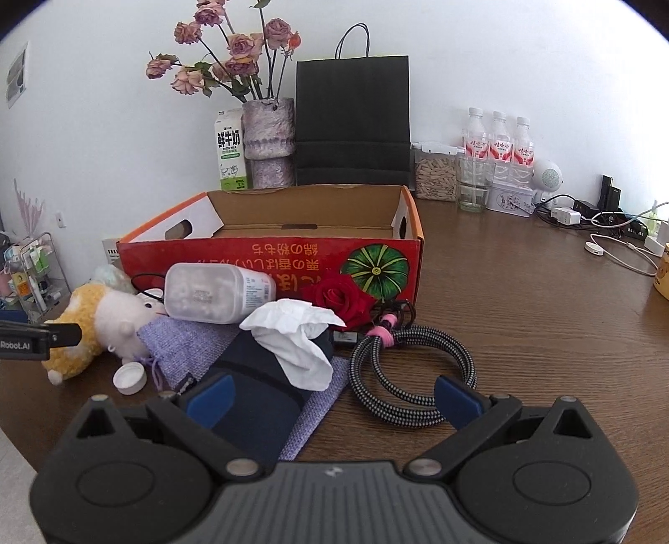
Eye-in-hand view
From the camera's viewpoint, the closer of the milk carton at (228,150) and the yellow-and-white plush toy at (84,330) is the yellow-and-white plush toy.
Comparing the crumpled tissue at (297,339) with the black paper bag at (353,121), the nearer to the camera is the crumpled tissue.
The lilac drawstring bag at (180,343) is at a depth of 20cm.
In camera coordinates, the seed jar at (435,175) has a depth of 63cm.
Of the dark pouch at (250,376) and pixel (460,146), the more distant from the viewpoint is pixel (460,146).
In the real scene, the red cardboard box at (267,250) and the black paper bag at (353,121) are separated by 49cm, point to point.
